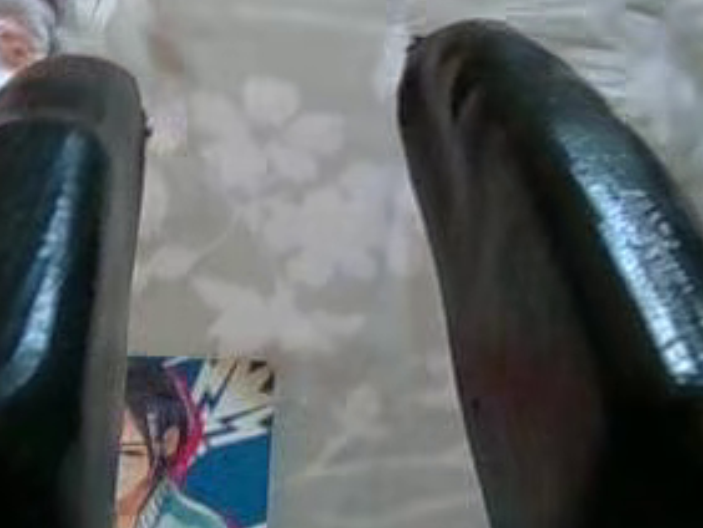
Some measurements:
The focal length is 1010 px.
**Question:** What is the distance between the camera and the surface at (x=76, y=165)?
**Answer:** about 7.0 centimeters

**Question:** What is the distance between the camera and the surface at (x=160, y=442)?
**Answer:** about 36.1 centimeters

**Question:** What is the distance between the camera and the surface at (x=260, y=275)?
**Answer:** about 41.7 centimeters

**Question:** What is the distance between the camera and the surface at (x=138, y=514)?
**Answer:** about 34.7 centimeters

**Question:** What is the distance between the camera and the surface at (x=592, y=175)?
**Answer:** about 6.9 centimeters

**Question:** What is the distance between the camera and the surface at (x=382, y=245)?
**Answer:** about 43.2 centimeters

